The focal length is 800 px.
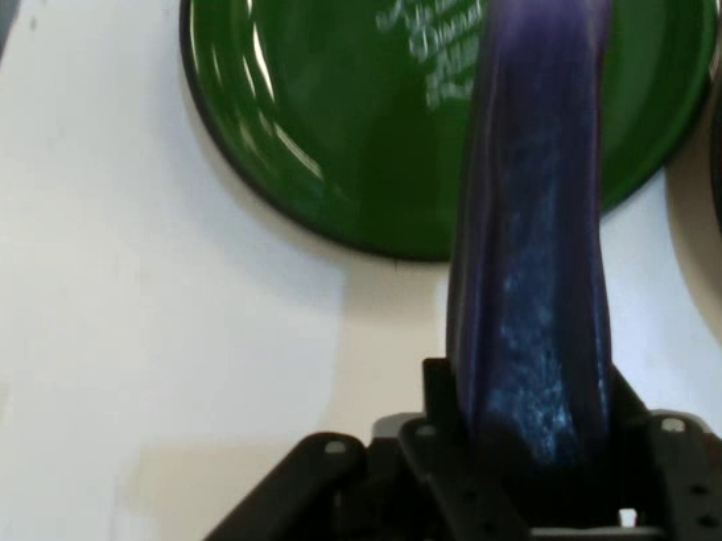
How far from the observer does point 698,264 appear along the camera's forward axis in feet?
1.12

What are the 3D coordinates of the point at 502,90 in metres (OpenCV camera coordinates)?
(0.028, -0.035, 0.156)

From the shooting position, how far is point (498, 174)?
0.503ft

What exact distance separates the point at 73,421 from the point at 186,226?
3.84 inches

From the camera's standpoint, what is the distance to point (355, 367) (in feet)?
1.13

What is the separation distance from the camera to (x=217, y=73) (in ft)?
1.13

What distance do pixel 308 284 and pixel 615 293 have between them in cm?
13.3

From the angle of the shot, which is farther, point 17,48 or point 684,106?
point 17,48

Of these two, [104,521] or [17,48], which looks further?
[17,48]

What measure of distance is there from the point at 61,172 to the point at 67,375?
9.3 cm

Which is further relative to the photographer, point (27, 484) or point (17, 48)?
point (17, 48)

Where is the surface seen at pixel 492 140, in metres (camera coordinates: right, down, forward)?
(0.026, -0.025, 0.155)

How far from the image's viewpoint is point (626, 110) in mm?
345

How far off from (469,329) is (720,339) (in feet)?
0.73

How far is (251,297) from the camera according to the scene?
35.3cm

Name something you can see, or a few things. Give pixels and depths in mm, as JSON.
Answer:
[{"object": "green plate", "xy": [321, 104], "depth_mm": 360}, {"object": "eggplant", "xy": [536, 250], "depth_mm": 150}]

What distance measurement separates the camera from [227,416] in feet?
1.13

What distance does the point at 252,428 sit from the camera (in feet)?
1.13
